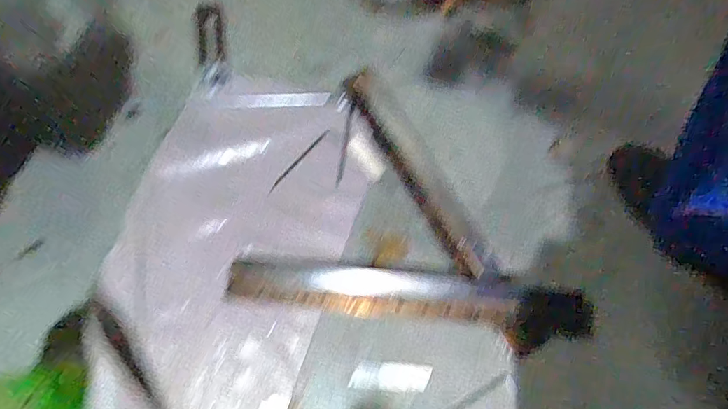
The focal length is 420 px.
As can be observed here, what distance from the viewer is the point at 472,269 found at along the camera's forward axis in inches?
21.48

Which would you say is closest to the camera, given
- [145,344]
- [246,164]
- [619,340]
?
[619,340]

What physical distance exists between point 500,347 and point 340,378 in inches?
7.98

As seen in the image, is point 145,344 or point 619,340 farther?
point 145,344

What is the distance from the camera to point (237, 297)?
550mm

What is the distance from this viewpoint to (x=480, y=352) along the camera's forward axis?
1.726ft

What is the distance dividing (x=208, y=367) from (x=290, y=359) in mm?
102

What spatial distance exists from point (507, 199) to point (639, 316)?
213 mm

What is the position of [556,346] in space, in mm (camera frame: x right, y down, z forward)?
(227, 167, 501)

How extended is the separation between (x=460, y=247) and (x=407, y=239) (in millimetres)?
71

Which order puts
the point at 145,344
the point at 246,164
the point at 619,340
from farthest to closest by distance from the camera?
the point at 246,164, the point at 145,344, the point at 619,340

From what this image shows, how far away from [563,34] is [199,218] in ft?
1.765

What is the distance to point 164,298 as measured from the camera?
543 mm

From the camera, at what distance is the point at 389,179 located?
1.971 ft

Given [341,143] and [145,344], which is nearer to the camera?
[145,344]

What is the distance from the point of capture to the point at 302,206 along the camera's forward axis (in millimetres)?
597

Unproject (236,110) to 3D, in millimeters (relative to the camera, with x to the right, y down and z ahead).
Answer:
(-188, -138, 623)

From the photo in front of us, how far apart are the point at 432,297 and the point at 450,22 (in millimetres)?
361

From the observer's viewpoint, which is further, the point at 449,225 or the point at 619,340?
the point at 449,225

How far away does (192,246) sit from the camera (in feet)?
1.851

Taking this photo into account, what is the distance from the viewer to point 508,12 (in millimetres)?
519

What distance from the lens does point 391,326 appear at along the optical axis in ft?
1.762

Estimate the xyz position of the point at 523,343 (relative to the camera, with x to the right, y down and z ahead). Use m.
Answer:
(0.193, 0.168, 0.513)
